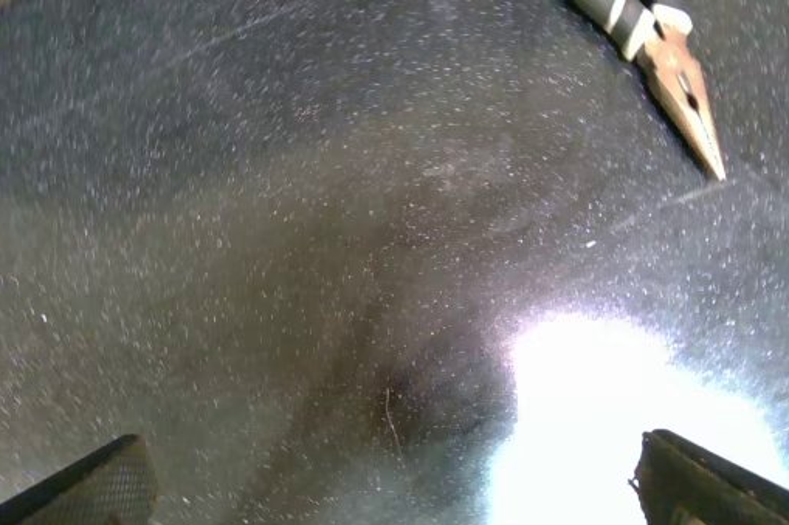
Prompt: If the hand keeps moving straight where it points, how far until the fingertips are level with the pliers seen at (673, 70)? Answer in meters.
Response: About 0.182m.

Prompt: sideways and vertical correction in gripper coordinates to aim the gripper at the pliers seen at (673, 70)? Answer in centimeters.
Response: Right 12.0cm, up 5.9cm.

